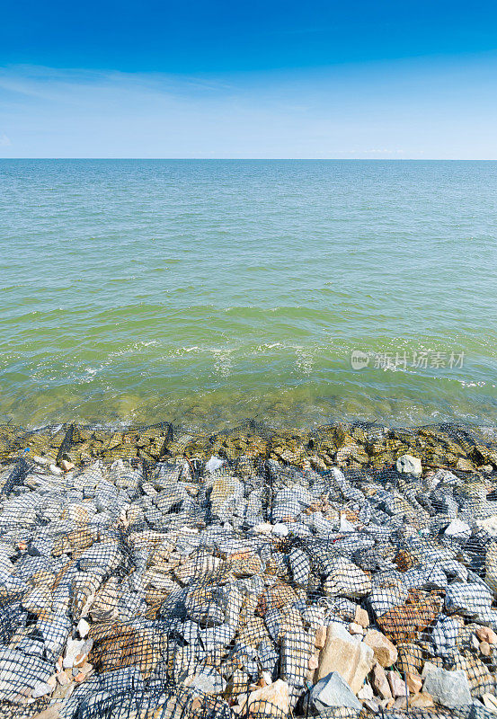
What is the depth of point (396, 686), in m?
3.551
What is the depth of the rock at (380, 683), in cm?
355.5
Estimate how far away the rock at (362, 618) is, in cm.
431.2
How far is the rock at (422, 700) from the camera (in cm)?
344.5
